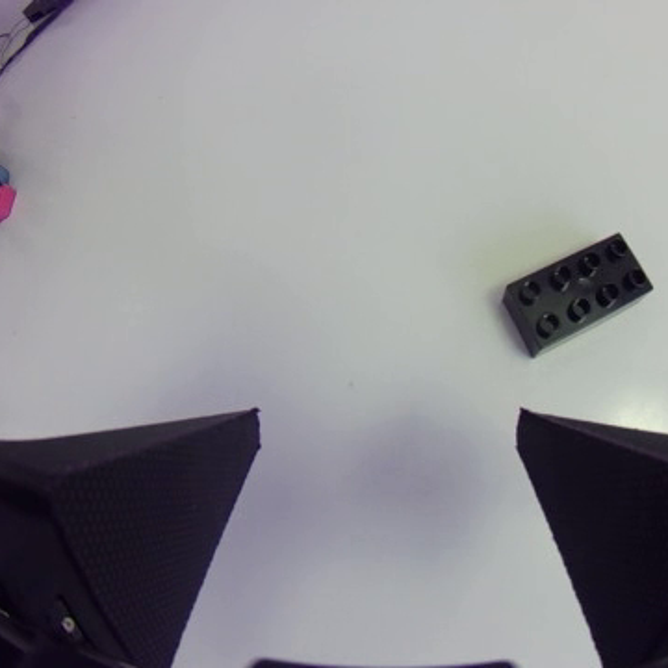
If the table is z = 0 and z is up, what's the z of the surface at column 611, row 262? 18 mm
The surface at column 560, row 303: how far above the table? 17 mm
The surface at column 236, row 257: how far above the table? 0 mm
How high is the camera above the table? 187 mm
